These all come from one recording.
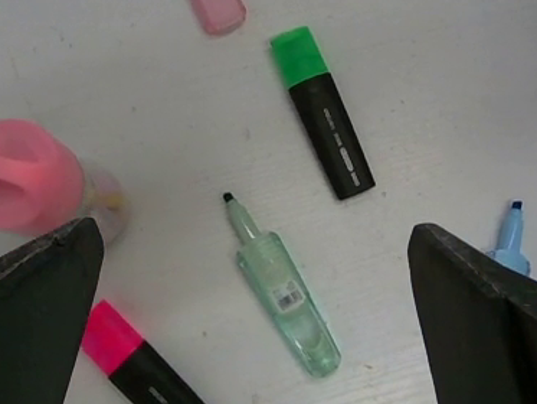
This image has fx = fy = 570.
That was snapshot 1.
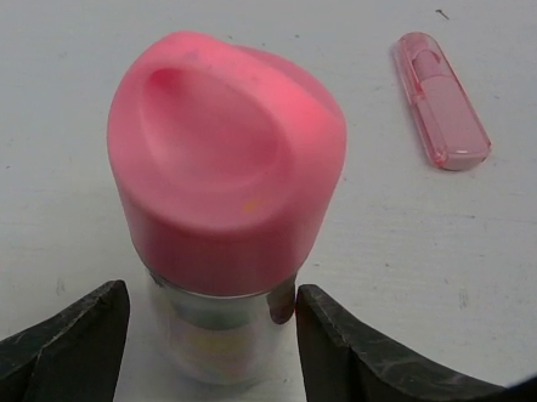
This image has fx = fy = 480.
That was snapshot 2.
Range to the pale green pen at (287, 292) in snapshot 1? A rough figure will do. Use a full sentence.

In camera coordinates, the pale green pen at (287, 292) in snapshot 1 has a depth of 32 cm.

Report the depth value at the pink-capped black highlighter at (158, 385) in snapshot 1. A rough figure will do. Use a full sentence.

The estimated depth of the pink-capped black highlighter at (158, 385) in snapshot 1 from the camera is 30 cm.

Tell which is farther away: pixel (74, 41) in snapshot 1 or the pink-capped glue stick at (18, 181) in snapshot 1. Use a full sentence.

Ranking pixel (74, 41) in snapshot 1 and the pink-capped glue stick at (18, 181) in snapshot 1 by depth, the farther comes out as pixel (74, 41) in snapshot 1.

